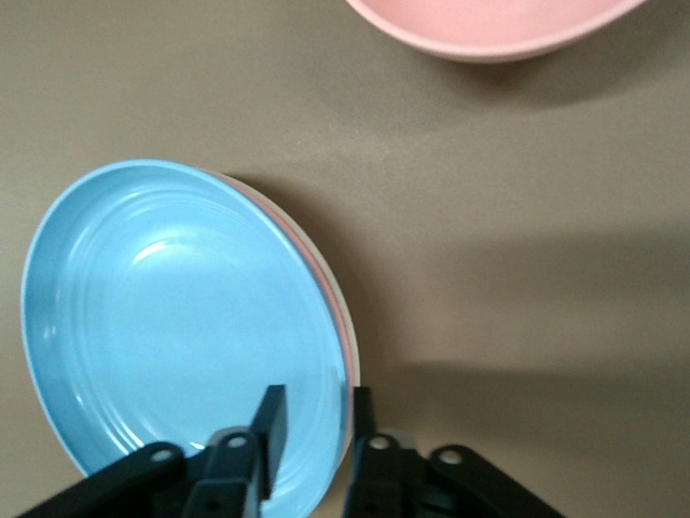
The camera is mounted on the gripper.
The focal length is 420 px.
Expressed in the hand's own frame, the displacement to the pink dish near <480, 31> is 63 millimetres to the right, 148 millimetres up and 15 millimetres forward.
Counting only the direction the gripper points, the blue plate near <170, 302> is ahead of the jaw tips by 76 millimetres.
Relative to the jaws, the side-to-side position of the blue plate near <170, 302> is 88 millimetres to the left.
